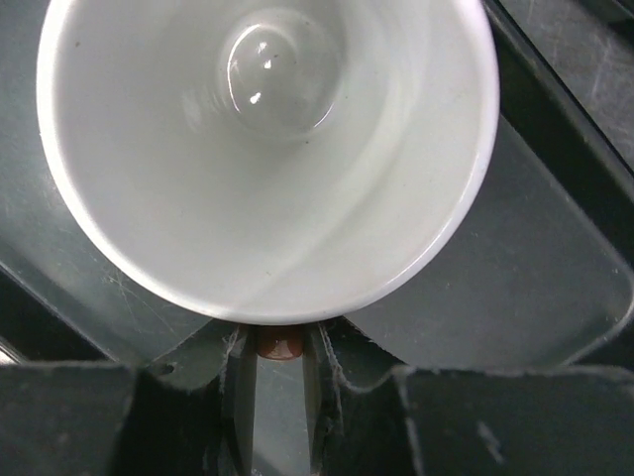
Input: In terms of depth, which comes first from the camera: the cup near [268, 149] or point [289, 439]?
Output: cup near [268, 149]
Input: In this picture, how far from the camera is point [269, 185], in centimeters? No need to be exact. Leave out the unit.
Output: 14
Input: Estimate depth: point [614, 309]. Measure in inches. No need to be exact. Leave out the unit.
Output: 8
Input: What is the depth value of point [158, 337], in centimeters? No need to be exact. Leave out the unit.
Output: 21
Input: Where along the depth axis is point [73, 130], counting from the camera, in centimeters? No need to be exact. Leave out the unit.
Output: 9
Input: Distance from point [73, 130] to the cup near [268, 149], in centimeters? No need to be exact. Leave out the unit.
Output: 8
